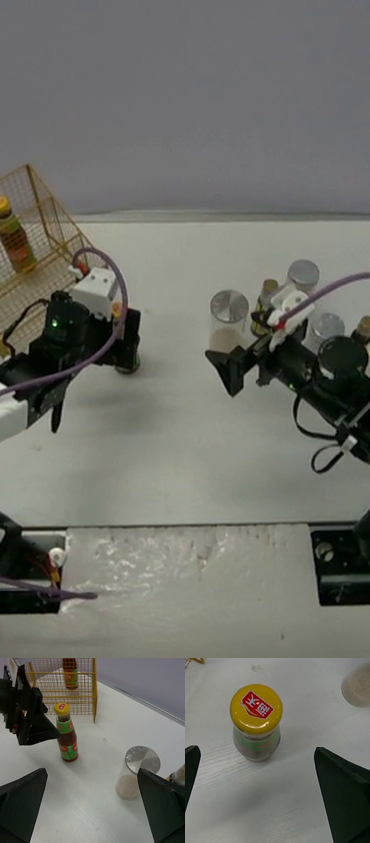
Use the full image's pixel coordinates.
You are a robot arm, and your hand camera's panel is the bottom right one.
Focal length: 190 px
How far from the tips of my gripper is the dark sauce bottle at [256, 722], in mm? 40 mm
